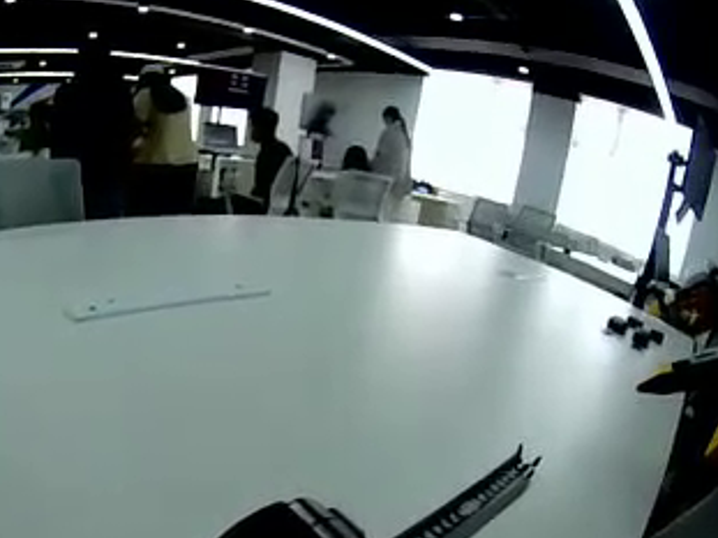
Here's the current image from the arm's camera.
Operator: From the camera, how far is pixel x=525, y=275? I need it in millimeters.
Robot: 1202 mm
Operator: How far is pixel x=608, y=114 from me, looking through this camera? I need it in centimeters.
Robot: 549.2 cm
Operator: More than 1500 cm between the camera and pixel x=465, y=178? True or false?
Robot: false
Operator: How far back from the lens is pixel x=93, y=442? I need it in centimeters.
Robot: 29.4 cm
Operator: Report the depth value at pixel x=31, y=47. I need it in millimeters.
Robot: 5060 mm
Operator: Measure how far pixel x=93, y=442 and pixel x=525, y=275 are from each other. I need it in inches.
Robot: 43.3 in
